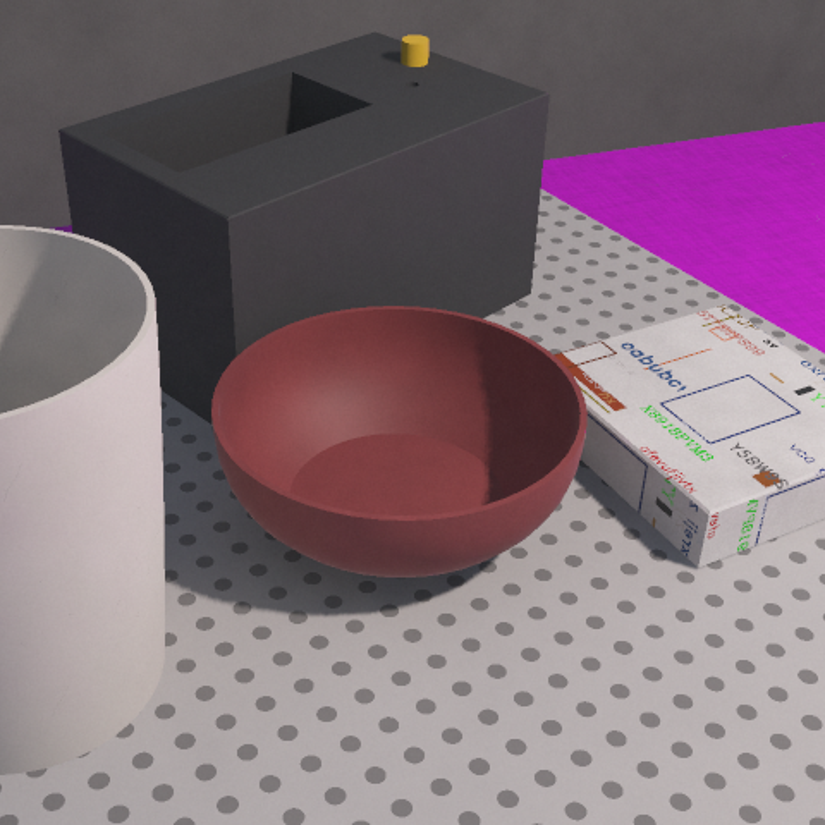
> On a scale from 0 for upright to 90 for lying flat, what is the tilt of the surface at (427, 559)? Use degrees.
19
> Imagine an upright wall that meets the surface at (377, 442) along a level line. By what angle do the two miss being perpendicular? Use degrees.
1
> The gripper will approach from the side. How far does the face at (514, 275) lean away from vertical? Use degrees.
0
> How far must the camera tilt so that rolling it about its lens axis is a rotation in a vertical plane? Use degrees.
35
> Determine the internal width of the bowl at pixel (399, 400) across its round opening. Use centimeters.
10.0
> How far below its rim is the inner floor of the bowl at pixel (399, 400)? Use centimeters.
3.4
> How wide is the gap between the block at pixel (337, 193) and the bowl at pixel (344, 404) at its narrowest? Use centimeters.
0.4
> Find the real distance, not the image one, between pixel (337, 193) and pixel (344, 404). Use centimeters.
6.6
